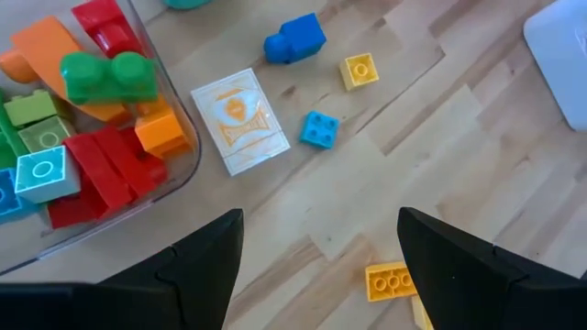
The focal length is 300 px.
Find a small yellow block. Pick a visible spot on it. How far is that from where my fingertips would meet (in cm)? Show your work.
Where the fingertips would meet: at (323, 219), depth ~ 11.0 cm
Small yellow block: at (358, 67), depth ~ 32.7 cm
Ahead = object depth - fingertip depth = 32.7 - 11.0 = 21.7 cm
Right of the fingertips ~ 5.8 cm
Down from the fingertips ~ -13.0 cm
Straight-line distance = sqrt(ahead**2 + right**2 + down**2) = sqrt(21.7**2 + 5.8**2 + (-13.0)**2) = 26.0 cm
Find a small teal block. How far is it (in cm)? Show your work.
Pixel: (48, 175)
Edges: (38, 151), (51, 199)
Apparent size = sqrt((51 - 38)**2 + (199 - 151)**2) = 50 px
Real size ~ 3.7 cm
Depth = focal length * real size / apparent size = 300 * 3.7 / 50 = 22.2 cm
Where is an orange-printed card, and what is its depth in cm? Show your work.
Pixel: (233, 105)
Edges: (220, 80), (261, 161)
Apparent size = sqrt((261 - 220)**2 + (161 - 80)**2) = 91 px
Real size ~ 8.9 cm
Depth = focal length * real size / apparent size = 300 * 8.9 / 91 = 29.3 cm
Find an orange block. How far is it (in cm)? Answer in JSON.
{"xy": [43, 42], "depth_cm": 23.8}
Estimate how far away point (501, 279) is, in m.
0.060
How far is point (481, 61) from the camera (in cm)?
39.1
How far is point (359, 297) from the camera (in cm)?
33.1
